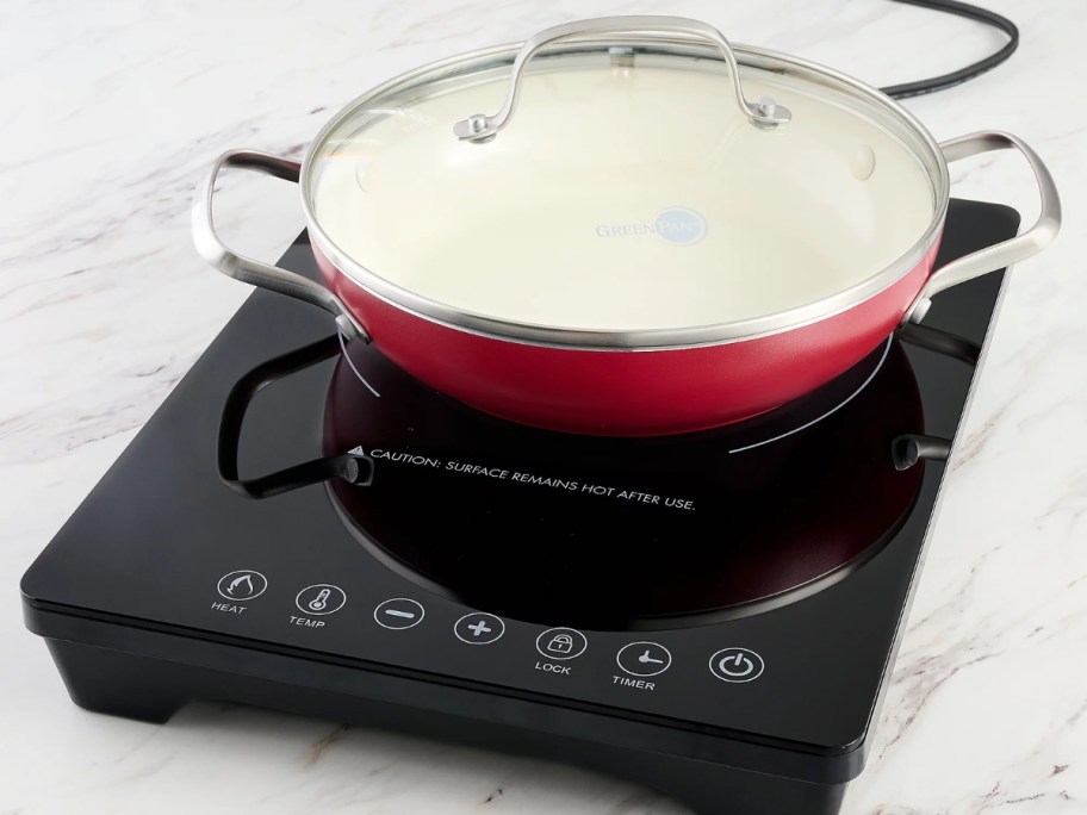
(1) Find the depth of pixel (x=913, y=535).
Solution: Its depth is about 82.8 centimetres.
(2) Could you estimate how far the glass lid at pixel (x=623, y=185) is from the camera?
Solution: Maybe 96.5 centimetres.
(3) Taking pixel (x=590, y=505) as the closer one, how much farther is pixel (x=709, y=92)?
Solution: Roughly 14.5 centimetres farther from the camera.
(4) distance camera the pan's side handle at pixel (x=1005, y=247)
Solution: It's about 87.7 centimetres away.
